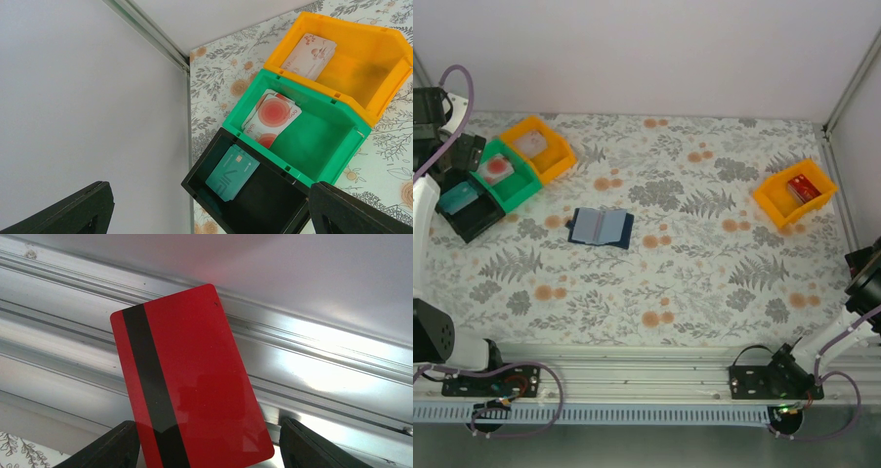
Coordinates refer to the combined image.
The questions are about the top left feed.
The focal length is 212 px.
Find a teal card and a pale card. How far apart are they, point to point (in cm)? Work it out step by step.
Teal card: at (232, 172), depth: about 38.0 cm
Pale card: at (314, 55), depth: about 35.9 cm
Difference across the image: about 24.7 cm
Depth difference = 38.0 - 35.9 = 2.1 cm
Distance = sqrt(difference across the image^2 + depth difference^2) = sqrt(24.7^2 + 2.1^2) = 24.8 cm
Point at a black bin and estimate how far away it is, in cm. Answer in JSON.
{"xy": [272, 209], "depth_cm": 35.0}
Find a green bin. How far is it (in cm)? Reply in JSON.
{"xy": [311, 141], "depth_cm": 35.7}
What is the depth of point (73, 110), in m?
0.288
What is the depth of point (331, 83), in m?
0.370
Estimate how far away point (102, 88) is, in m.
0.340
